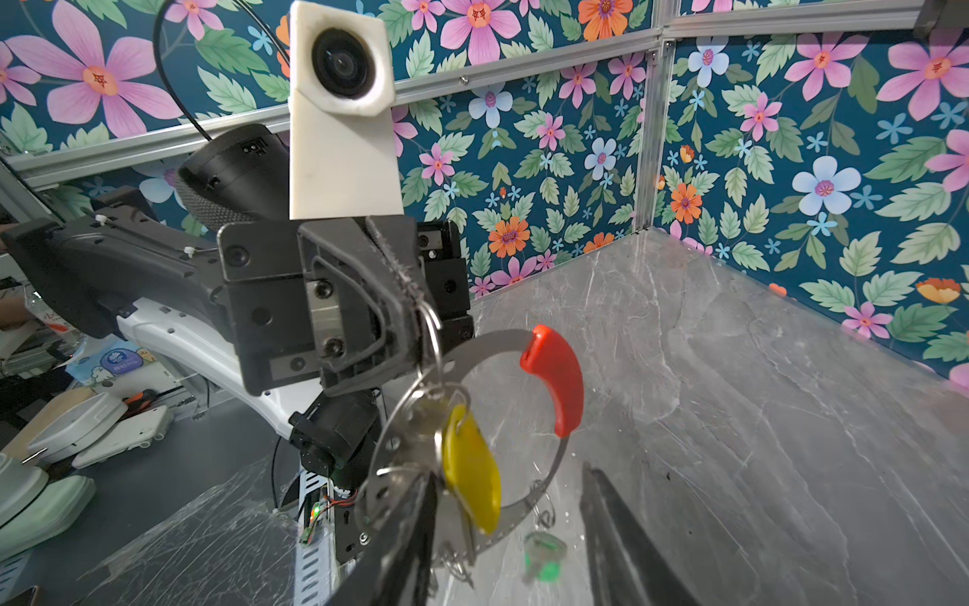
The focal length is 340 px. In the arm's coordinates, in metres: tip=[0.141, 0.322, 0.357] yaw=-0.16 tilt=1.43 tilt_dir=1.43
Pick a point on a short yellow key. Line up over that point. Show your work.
Short yellow key: pixel (471, 471)
Where the gripper would land: (505, 489)
Offset right in the picture ≈ -0.007 m
Offset up in the picture ≈ 0.000 m
Picture right, in the arm's axes = (cos(yaw), sin(yaw)) = (cos(-0.16), sin(-0.16)) = (0.987, -0.159)
Picture up, in the arm's axes = (-sin(yaw), cos(yaw)) = (0.159, 0.987)
Move = offset right × picture right + offset up × picture up = -0.007 × (0.987, -0.159) + 0.000 × (0.159, 0.987) = (-0.007, 0.001) m
Target = tip + move = (0.141, 0.322) + (-0.007, 0.001) = (0.134, 0.323) m
Length of the move = √((-0.007)² + 0.001²) = 0.007 m
Lined up to begin with (within 0.02 m)? 0.007 < 0.02, so yes
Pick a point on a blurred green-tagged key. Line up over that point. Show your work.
Blurred green-tagged key: pixel (545, 564)
Where the gripper would land: (505, 489)
Offset right in the picture ≈ -0.004 m
Offset up in the picture ≈ 0.093 m (measured parallel to the ground, though from here the point appears below the landing spot)
Picture right, in the arm's axes = (cos(yaw), sin(yaw)) = (cos(-0.16), sin(-0.16)) = (0.987, -0.159)
Picture up, in the arm's axes = (-sin(yaw), cos(yaw)) = (0.159, 0.987)
Move = offset right × picture right + offset up × picture up = -0.004 × (0.987, -0.159) + 0.093 × (0.159, 0.987) = (0.011, 0.092) m
Target = tip + move = (0.141, 0.322) + (0.011, 0.092) = (0.152, 0.414) m
Length of the move = √(0.011² + 0.092²) = 0.093 m
Lined up to begin with (within 0.02 m)? 0.093 ≥ 0.02, so no
